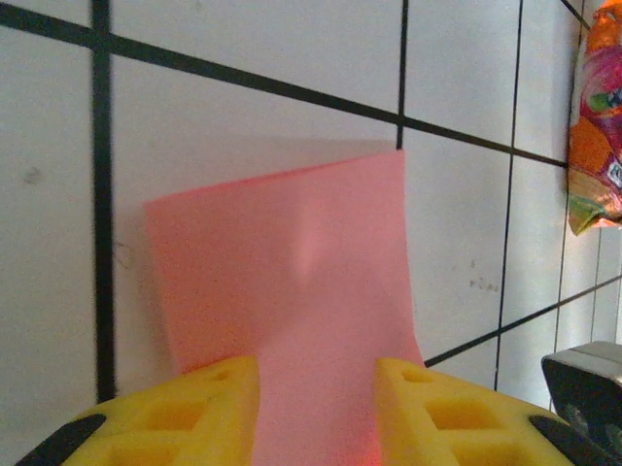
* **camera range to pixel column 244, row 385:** 7.7 centimetres
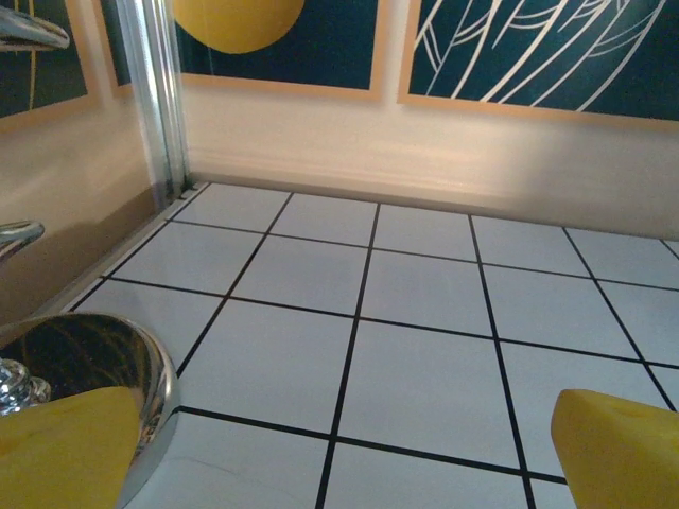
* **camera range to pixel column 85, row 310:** 29.7 centimetres
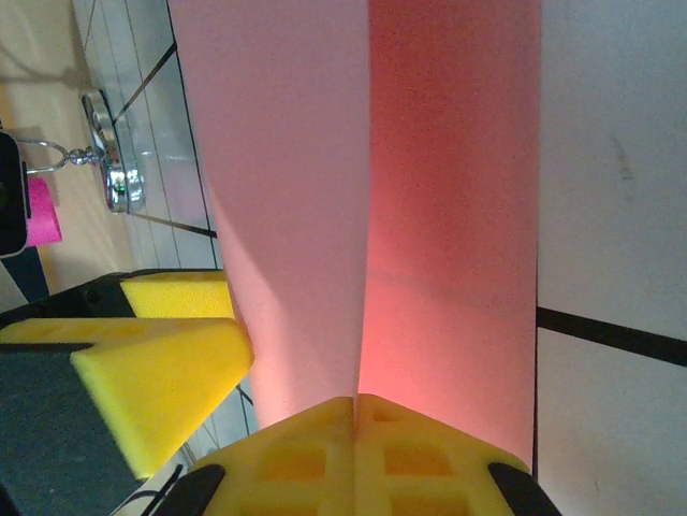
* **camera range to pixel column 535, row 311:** 7.8 centimetres
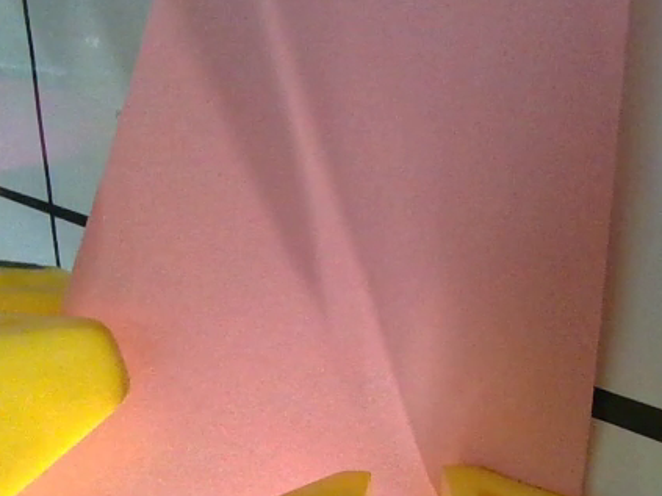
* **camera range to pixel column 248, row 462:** 13.3 centimetres
